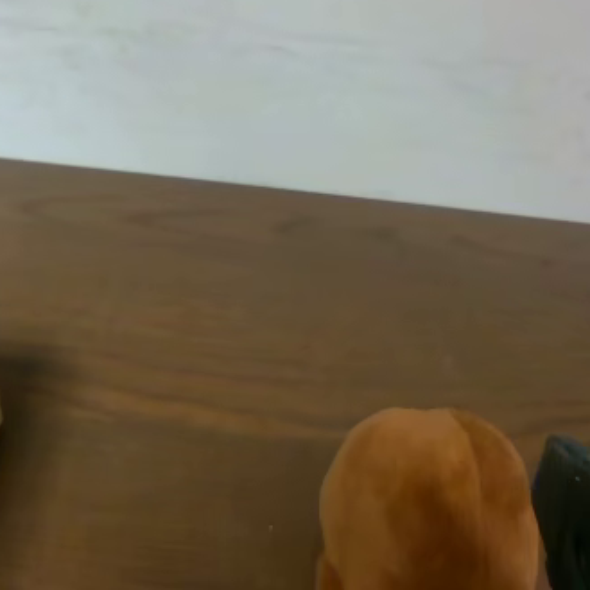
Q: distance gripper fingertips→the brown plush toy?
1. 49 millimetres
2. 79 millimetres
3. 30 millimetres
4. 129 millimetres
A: 4
